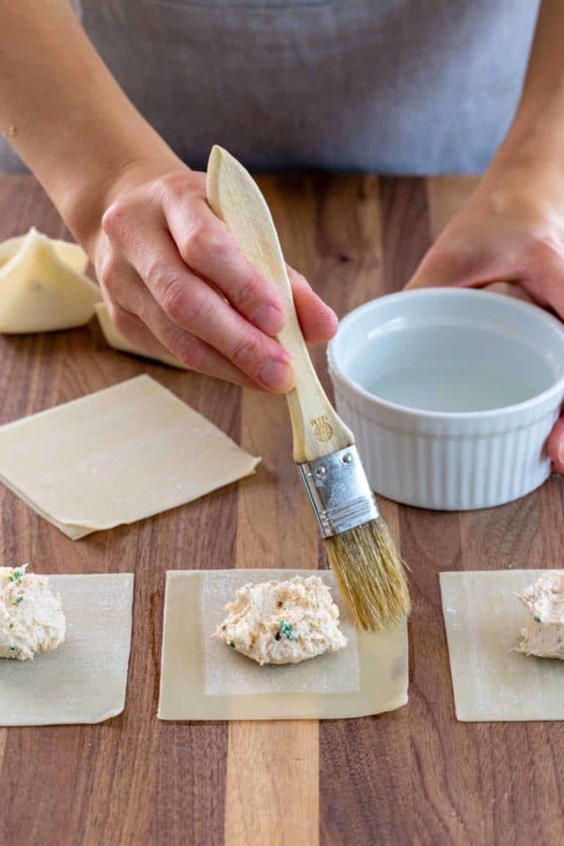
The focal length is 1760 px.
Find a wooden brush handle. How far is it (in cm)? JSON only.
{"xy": [273, 264], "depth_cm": 61.2}
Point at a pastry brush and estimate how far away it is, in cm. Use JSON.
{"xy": [316, 424], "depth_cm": 61.9}
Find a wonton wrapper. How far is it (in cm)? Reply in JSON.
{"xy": [269, 686], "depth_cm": 61.6}
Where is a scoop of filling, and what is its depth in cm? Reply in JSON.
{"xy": [283, 621], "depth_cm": 62.1}
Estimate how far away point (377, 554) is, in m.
0.627
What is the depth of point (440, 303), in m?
0.721
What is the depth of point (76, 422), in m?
0.741
